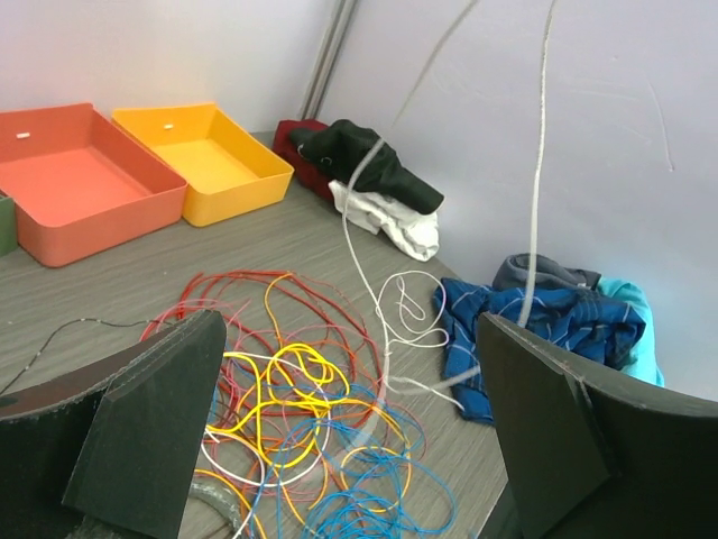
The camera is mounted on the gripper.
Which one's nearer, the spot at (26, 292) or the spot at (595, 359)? The spot at (26, 292).
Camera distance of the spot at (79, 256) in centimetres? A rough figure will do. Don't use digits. Forty-seven centimetres.
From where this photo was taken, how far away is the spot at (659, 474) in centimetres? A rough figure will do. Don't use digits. Six centimetres.
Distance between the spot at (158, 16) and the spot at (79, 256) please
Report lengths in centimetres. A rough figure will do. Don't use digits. Thirty-four centimetres.
